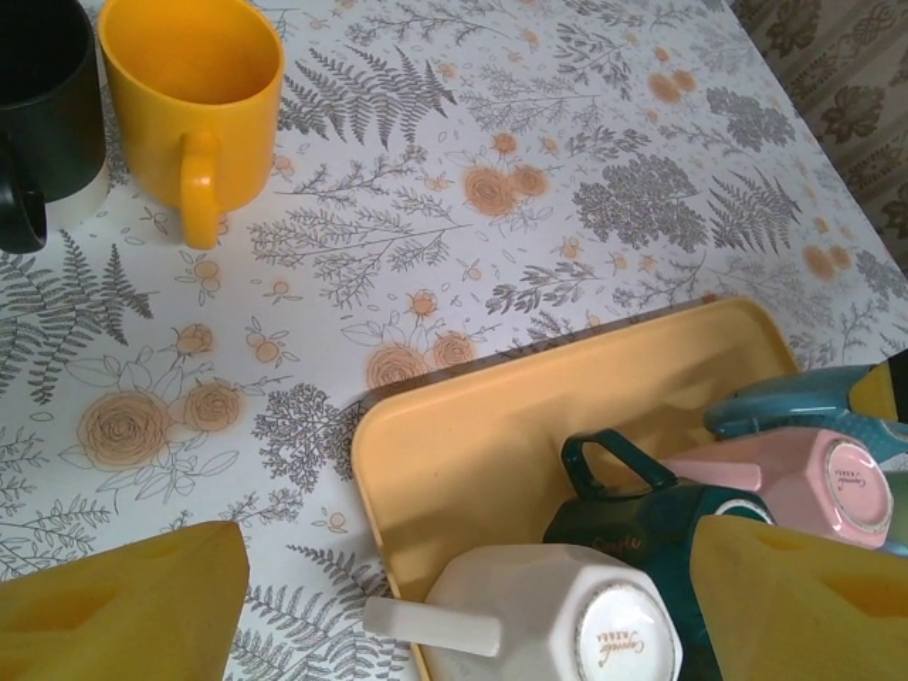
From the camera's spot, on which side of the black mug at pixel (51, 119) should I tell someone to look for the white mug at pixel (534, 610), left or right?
right

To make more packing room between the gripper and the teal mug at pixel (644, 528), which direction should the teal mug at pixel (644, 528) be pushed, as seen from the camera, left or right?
right

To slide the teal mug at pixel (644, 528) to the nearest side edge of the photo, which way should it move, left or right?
right

